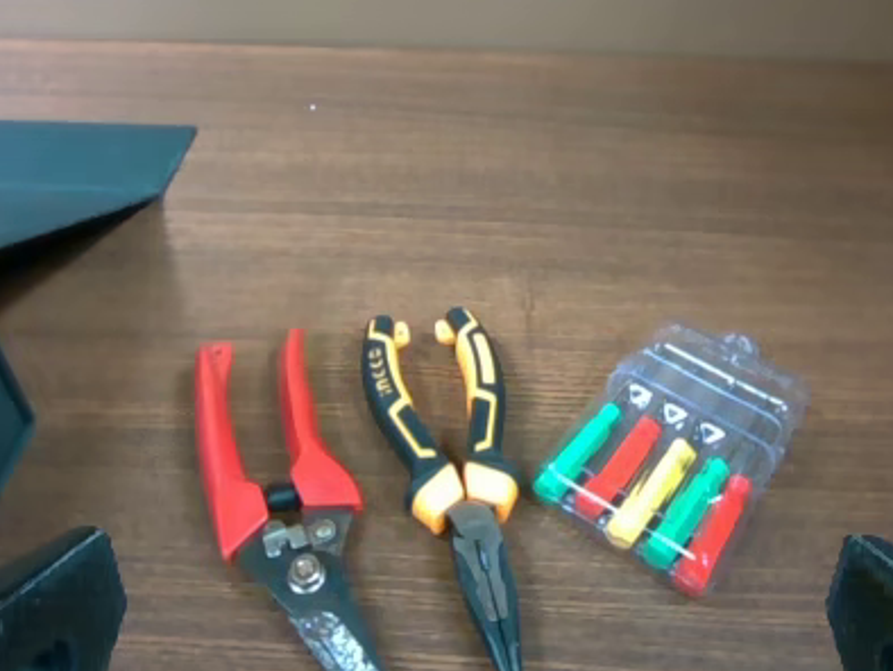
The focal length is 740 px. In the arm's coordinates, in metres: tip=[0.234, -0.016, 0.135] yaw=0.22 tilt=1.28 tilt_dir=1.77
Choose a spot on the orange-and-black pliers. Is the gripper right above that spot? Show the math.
Orange-and-black pliers: at (286, 551)
Where the gripper would land: below the picture
Error right in the picture ≈ -0.055 m
Error up in the picture ≈ 0.079 m
Picture right, in the arm's axes = (cos(yaw), sin(yaw)) = (cos(0.22), sin(0.22)) = (0.976, 0.218)
Picture up, in the arm's axes = (-sin(yaw), cos(yaw)) = (-0.218, 0.976)
Move = error right × picture right + error up × picture up = -0.055 × (0.976, 0.218) + 0.079 × (-0.218, 0.976) = (-0.071, 0.065) m
Target = tip + move = (0.234, -0.016) + (-0.071, 0.065) = (0.163, 0.049) m
Length of the move = √((-0.071)² + 0.065²) = 0.096 m
Lined up (within 0.02 m)? 0.096 ≥ 0.02, so no
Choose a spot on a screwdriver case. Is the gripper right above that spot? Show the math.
Screwdriver case: at (658, 470)
Where the gripper would land: below the picture
Error right in the picture ≈ 0.076 m
Error up in the picture ≈ 0.119 m
Picture right, in the arm's axes = (cos(yaw), sin(yaw)) = (cos(0.22), sin(0.22)) = (0.976, 0.218)
Picture up, in the arm's axes = (-sin(yaw), cos(yaw)) = (-0.218, 0.976)
Move = error right × picture right + error up × picture up = 0.076 × (0.976, 0.218) + 0.119 × (-0.218, 0.976) = (0.048, 0.133) m
Target = tip + move = (0.234, -0.016) + (0.048, 0.133) = (0.282, 0.117) m
Length of the move = √(0.048² + 0.133²) = 0.141 m
Lined up (within 0.02 m)? 0.141 ≥ 0.02, so no
